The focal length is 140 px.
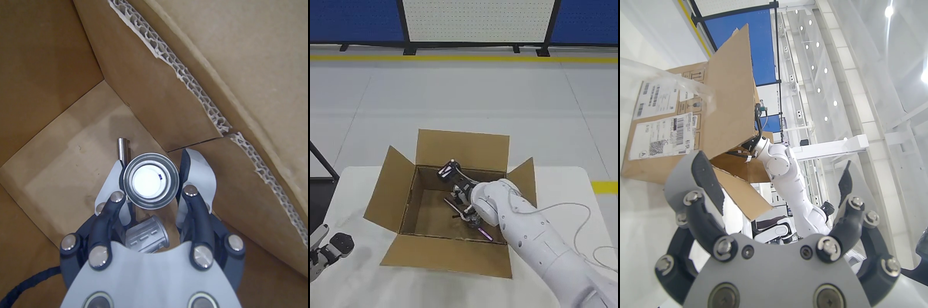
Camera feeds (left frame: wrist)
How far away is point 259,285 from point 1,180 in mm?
347

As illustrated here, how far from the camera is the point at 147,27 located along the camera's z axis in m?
0.064

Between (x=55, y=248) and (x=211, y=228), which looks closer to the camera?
(x=211, y=228)

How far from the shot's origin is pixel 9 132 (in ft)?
0.504

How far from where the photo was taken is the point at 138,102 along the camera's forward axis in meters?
0.154

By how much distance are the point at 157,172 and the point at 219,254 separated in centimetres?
5.5

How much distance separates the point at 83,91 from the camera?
196mm

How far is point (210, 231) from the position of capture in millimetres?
66

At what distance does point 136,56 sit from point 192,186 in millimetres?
91

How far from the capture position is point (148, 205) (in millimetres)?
96

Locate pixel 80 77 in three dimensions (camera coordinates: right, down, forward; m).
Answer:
(-0.088, -0.091, 0.164)

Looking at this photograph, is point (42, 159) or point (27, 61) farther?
point (42, 159)

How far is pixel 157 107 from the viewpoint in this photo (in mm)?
122

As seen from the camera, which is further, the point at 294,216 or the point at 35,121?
the point at 35,121

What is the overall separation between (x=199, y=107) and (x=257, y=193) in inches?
2.63

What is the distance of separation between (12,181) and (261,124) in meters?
0.291

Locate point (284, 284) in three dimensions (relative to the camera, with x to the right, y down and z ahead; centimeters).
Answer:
(12.1, 12.1, 11.2)

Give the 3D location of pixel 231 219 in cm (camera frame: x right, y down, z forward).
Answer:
(10.1, 8.9, 18.1)

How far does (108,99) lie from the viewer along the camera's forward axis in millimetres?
209

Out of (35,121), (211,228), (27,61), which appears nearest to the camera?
(211,228)

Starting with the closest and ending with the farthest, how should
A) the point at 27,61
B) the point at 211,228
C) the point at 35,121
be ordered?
the point at 211,228 < the point at 27,61 < the point at 35,121

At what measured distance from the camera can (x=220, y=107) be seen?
0.225ft

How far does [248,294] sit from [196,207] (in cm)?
13.9
